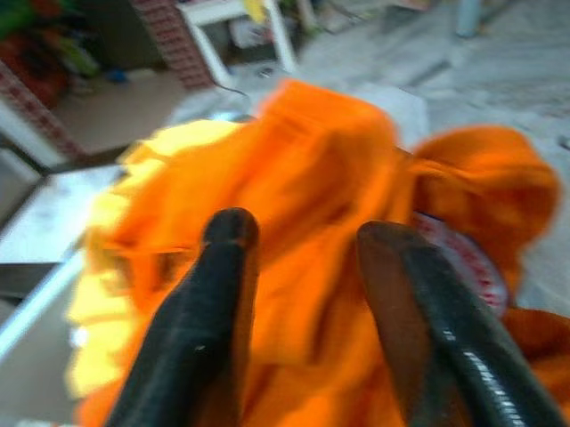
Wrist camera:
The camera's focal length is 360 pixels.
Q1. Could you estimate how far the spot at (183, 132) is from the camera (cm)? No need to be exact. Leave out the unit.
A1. 36

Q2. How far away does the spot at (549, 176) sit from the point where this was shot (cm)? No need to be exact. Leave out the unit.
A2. 14

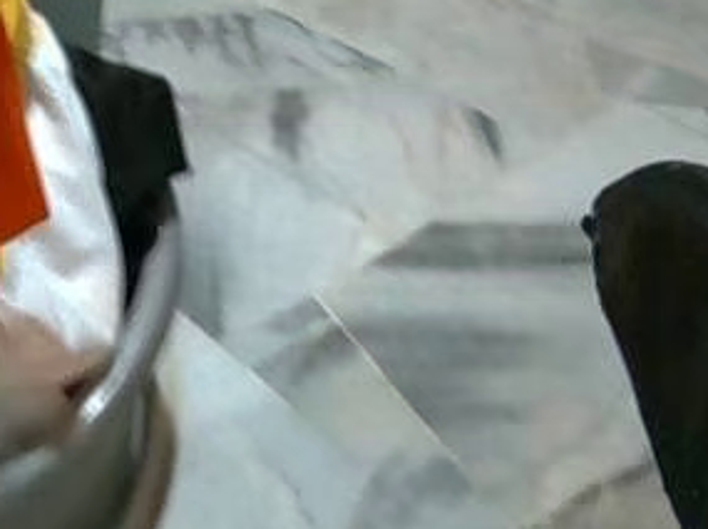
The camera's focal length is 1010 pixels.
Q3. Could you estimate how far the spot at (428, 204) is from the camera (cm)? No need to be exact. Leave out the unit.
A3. 132

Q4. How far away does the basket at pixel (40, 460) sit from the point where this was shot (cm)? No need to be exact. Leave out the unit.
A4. 35

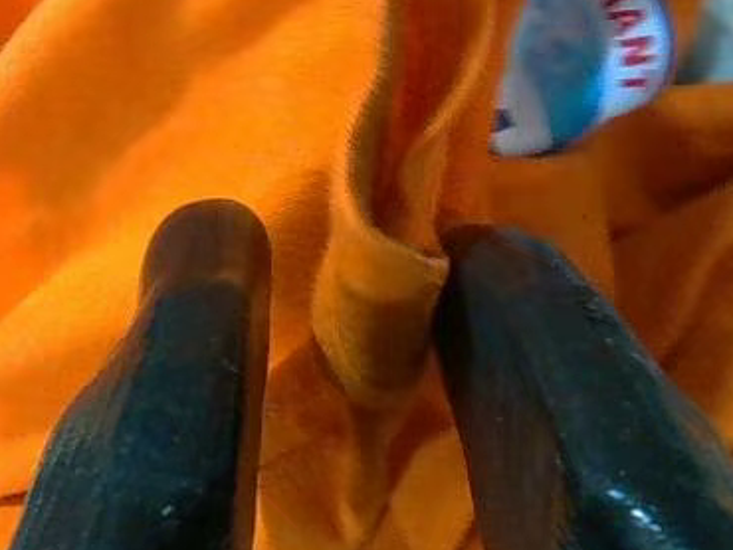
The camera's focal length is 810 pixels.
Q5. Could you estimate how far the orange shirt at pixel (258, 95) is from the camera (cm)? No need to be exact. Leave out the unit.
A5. 13

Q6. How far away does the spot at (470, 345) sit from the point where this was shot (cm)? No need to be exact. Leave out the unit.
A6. 8

